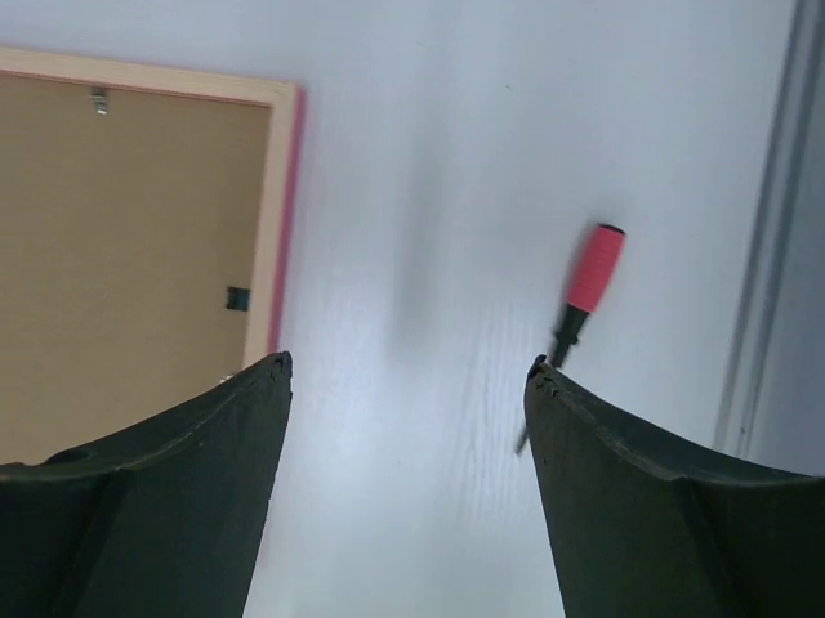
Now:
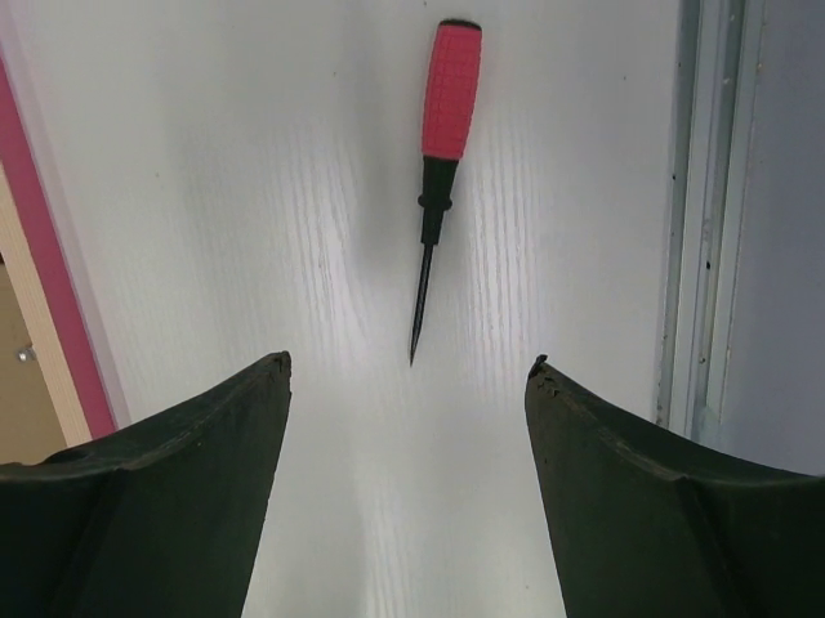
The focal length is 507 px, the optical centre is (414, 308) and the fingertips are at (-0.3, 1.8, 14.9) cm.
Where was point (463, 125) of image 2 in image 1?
[598, 290]
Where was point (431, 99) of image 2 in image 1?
[580, 271]
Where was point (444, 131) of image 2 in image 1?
[584, 292]
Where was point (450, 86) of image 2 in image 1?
[594, 264]
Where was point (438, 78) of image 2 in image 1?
[587, 257]
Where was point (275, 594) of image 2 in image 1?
out of view
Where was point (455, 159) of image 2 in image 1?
[588, 311]
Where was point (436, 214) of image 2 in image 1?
[564, 345]
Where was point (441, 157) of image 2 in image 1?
[579, 308]
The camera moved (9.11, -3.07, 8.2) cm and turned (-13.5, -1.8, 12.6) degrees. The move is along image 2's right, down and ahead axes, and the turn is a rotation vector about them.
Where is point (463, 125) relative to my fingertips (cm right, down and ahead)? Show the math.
Match in image 1: (598, 290)
Lens distortion: small
With the camera's turn undone = (598, 290) rotated by (13.5, 1.8, -12.6) degrees = (603, 122)
Parallax in x = 603 - 463 = 140 px
Pixels from centre = 603 - 414 = 189 px
Depth = (focal length · move right - pixels from centre · move ahead) / parallax = (507 · 9.11 - 189 · 8.2) / 140 = (4618.77 - 1549.8) / 140 = 3068.97 / 140 = 21.9 cm
Right of the camera = (x - centre x) · depth / focal length = (463 - 414) · 21.9 / 507 = 2.1 cm
Down from the camera = (y - centre y) · depth / focal length = (125 - 308) · 21.9 / 507 = -7.9 cm
Offset = (right, down, depth) - fingertips = (2.1, -7.9, 21.9) - (-0.3, 1.8, 14.9) = (2.4, -9.7, 7.0) cm
Between the fingers? no
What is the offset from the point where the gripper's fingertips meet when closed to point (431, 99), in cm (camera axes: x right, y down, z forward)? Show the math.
Match in image 1: (580, 271)
Lens distortion: small
With the camera's turn undone = (580, 271) rotated by (13.5, 1.8, -12.6) degrees = (581, 106)
Parallax in x = 581 - 431 = 150 px
Pixels from centre = 581 - 414 = 167 px
Depth = (focal length · move right - pixels from centre · move ahead) / parallax = (507 · 9.11 - 167 · 8.2) / 150 = (4618.77 - 1369.4) / 150 = 3249.37 / 150 = 21.7 cm
Right of the camera = (x - centre x) · depth / focal length = (431 - 414) · 21.7 / 507 = 0.7 cm
Down from the camera = (y - centre y) · depth / focal length = (99 - 308) · 21.7 / 507 = -8.9 cm
Offset = (right, down, depth) - fingertips = (0.7, -8.9, 21.7) - (-0.3, 1.8, 14.9) = (1.0, -10.7, 6.8) cm
Between the fingers? no
